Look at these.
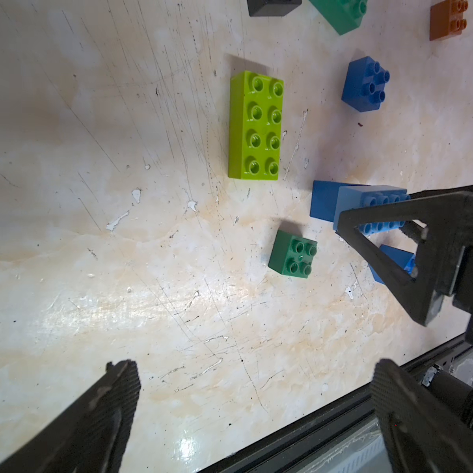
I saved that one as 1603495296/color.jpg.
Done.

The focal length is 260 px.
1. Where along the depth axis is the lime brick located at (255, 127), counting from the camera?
The depth is 0.175 meters.
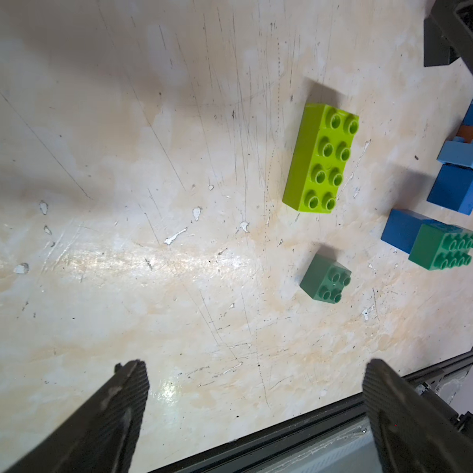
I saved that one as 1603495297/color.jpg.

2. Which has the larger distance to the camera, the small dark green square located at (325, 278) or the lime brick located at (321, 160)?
Farther: the small dark green square
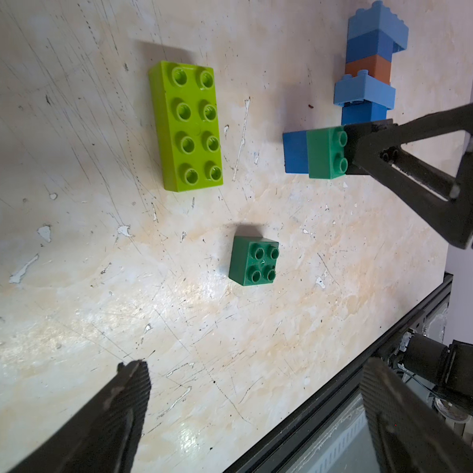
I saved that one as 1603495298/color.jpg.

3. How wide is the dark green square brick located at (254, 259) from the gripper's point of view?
0.037 meters, roughly.
